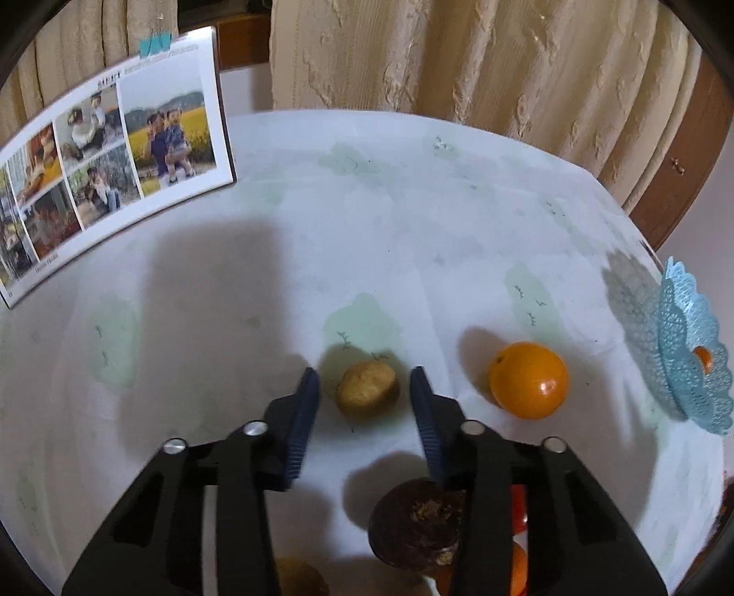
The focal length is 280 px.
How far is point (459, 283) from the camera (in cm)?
17.0
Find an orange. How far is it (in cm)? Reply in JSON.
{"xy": [528, 377], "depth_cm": 10.7}
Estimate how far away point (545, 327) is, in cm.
15.9
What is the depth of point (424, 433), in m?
0.089
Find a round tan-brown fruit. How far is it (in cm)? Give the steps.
Pixel: (368, 389)
Edge pixels: (335, 397), (398, 382)
Span in pixels = √((398 - 335)² + (397 - 382)²) = 65 px
Real span ≈ 2.6 cm
Distance = focal length · real span / span in pixels = 280 · 2.6 / 65 = 11.2 cm
